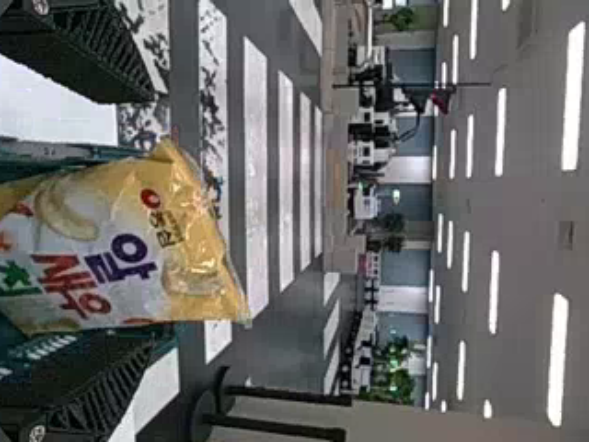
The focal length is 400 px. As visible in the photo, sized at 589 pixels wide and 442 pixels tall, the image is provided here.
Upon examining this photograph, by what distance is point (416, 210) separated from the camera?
13446 millimetres

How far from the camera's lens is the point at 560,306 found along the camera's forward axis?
361.6 cm

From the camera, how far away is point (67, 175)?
1.023 feet

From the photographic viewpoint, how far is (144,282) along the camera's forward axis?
33.5 cm

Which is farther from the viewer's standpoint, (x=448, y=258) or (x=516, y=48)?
(x=448, y=258)

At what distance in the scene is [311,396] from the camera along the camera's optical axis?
264.1cm

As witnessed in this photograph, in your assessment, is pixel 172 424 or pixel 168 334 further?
pixel 172 424

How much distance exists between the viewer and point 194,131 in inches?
90.72

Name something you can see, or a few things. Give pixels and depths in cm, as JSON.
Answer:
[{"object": "snack bag", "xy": [89, 249], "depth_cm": 31.6}]

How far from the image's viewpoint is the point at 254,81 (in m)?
3.282

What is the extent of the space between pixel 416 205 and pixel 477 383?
750.8 cm

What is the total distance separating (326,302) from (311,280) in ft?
5.044

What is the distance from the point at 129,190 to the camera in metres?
0.298

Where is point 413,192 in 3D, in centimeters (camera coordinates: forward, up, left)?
(1352.1, 97.5, -405.8)

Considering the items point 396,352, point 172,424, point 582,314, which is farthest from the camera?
point 396,352

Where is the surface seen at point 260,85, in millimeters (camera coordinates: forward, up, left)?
(3384, 1149, 286)

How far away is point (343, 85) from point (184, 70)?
456.0 centimetres

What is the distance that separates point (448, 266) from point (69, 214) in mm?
11046
